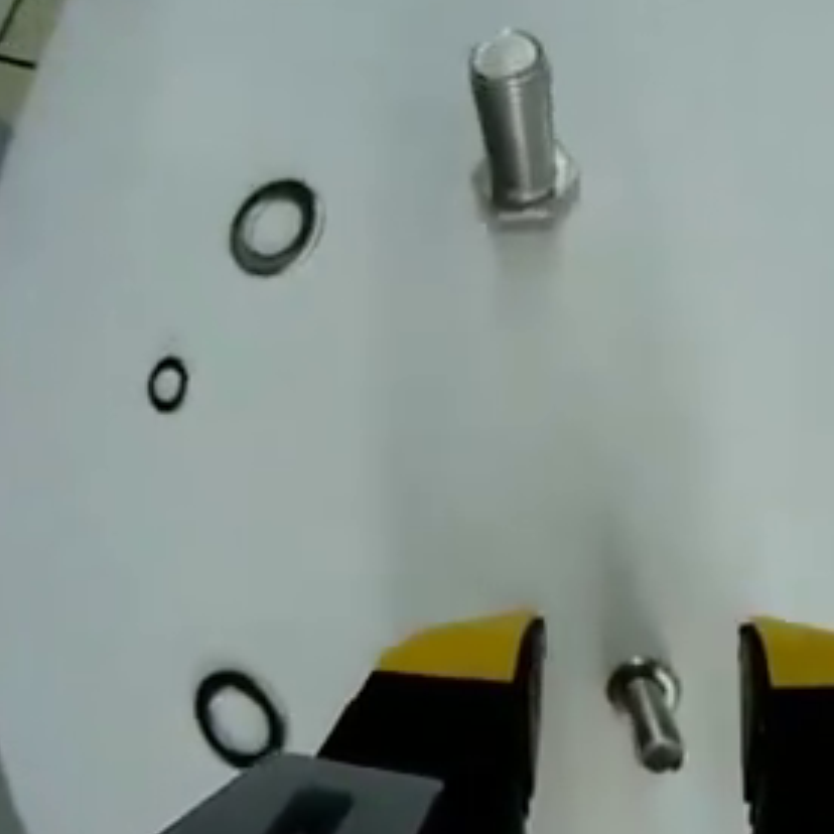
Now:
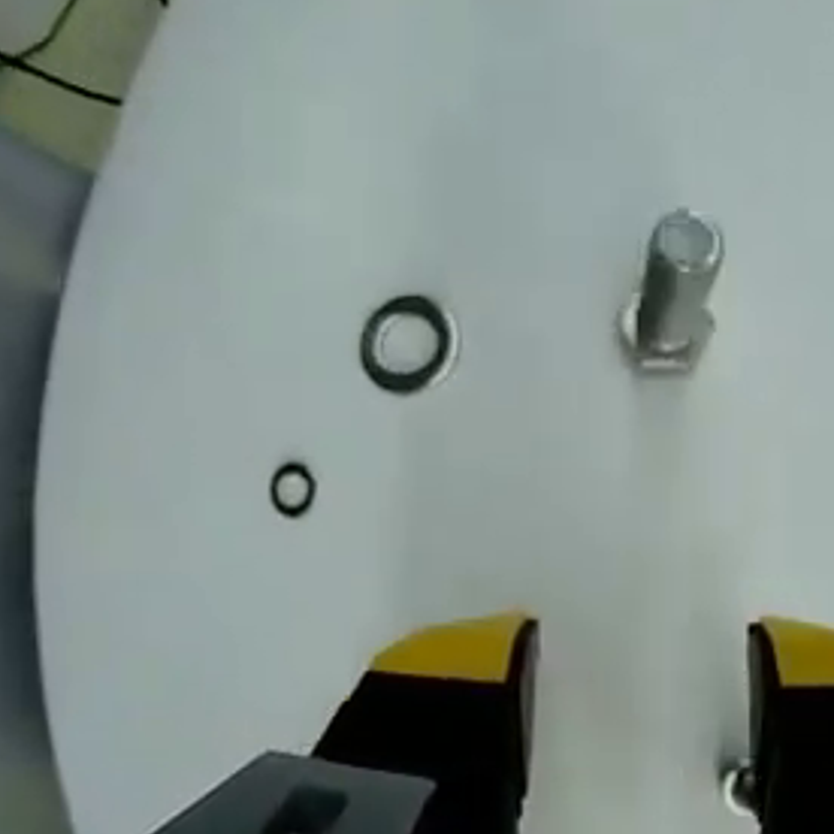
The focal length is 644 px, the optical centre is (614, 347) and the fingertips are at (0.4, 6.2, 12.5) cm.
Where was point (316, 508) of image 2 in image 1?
[189, 401]
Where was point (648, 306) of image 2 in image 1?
[496, 151]
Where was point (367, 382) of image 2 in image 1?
[235, 267]
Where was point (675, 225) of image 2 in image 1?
[498, 43]
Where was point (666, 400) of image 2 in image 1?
[534, 259]
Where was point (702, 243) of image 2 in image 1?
[524, 50]
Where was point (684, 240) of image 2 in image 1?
[504, 51]
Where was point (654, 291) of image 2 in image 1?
[491, 124]
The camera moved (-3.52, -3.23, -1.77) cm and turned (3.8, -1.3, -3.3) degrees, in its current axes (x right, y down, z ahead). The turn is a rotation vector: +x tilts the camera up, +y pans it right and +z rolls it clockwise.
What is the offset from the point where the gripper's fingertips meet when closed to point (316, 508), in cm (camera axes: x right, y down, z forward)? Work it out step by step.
Match in image 1: (189, 401)
Lens distortion: too large to triangulate
Depth by eye ≈ 19.5 cm
Right of the camera ≈ -10.0 cm
Down from the camera ≈ 5.4 cm
From the fingertips = (right, down, depth) - fingertips = (-10.0, 5.4, 19.5) - (0.4, 6.2, 12.5) = (-10.4, -0.8, 7.0) cm
Is that point where the fingertips would close? no
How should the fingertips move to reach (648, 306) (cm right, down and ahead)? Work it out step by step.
Match in image 1: (496, 151)
Lens distortion: small
With the camera's turn undone = (496, 151) rotated by (-3.8, 1.3, 3.3) degrees = (523, 192)
Disparity in x = 523 - 648 = -125 px
Pixels from centre = 523 - 614 = -91 px
Depth = (focal length · move right - pixels from centre · move ahead) / disparity = (644 · (-3.52) - (-91) · (-1.77)) / (-125) = (-2266.88 - 161.07) / (-125) = -2427.95 / (-125) = 19.4 cm
Right of the camera = (x - centre x) · depth / focal length = (648 - 614) · 19.4 / 644 = 1.0 cm
Down from the camera = (y - centre y) · depth / focal length = (306 - 347) · 19.4 / 644 = -1.2 cm
From the fingertips = (right, down, depth) - fingertips = (1.0, -1.2, 19.4) - (0.4, 6.2, 12.5) = (0.6, -7.4, 6.9) cm
Is that point where the fingertips would close? no
